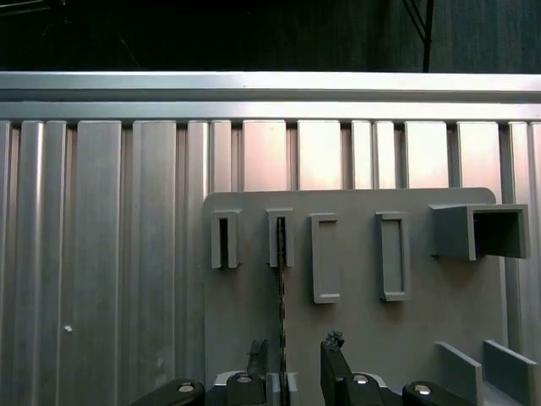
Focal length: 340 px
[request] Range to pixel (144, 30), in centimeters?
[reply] Around 107.5 cm.
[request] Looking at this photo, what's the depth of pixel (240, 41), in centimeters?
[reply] Approximately 108.5 cm.
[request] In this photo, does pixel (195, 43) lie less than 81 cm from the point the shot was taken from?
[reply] No
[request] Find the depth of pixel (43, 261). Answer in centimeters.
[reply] Pixel (43, 261) sits about 23.1 cm away.
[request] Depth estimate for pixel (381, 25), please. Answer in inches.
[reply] The depth is 43.5 in.
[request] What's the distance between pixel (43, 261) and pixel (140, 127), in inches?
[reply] roughly 4.6 in
